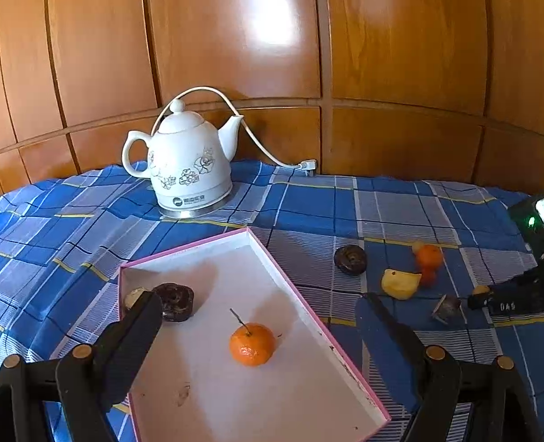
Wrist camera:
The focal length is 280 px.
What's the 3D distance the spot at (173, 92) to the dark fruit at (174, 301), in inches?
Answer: ~19.4 in
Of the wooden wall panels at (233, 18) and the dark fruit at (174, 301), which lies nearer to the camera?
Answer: the dark fruit
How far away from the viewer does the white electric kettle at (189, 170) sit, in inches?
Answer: ~16.8 in
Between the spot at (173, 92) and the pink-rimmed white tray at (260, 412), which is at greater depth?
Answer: the spot at (173, 92)
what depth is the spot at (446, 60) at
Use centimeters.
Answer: ~41.3 cm
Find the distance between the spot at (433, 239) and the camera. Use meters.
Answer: ~0.387 m
